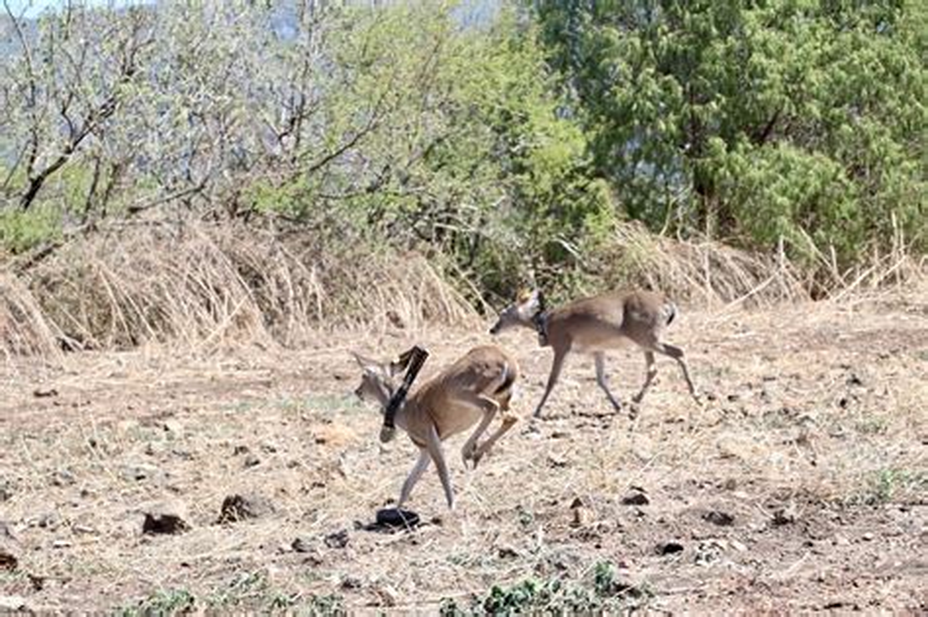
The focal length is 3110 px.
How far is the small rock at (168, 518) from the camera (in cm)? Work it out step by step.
Edge pixels: (142, 524), (189, 524)
Physical span ~ 25.4 cm
Span in the image = 189 - 142 = 47 px
Distance from the camera = focal length * physical span / span in the image = 3110 * 25.4 / 47 = 1680.7 cm
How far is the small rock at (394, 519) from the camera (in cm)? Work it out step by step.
Edge pixels: (375, 516), (420, 519)
Physical span ~ 23.3 cm
Span in the image = sqrt((420 - 375)**2 + (519 - 516)**2) = 45 px
Distance from the camera = focal length * physical span / span in the image = 3110 * 23.3 / 45 = 1610.3 cm
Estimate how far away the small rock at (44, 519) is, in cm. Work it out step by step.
Edge pixels: (29, 521), (58, 520)
Physical span ~ 17.0 cm
Span in the image = sqrt((58 - 29)**2 + (521 - 520)**2) = 29 px
Distance from the camera = focal length * physical span / span in the image = 3110 * 17.0 / 29 = 1823.1 cm
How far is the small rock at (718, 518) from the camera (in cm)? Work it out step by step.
Edge pixels: (703, 515), (734, 522)
Physical span ~ 15.6 cm
Span in the image = sqrt((734 - 703)**2 + (522 - 515)**2) = 32 px
Distance from the camera = focal length * physical span / span in the image = 3110 * 15.6 / 32 = 1516.1 cm
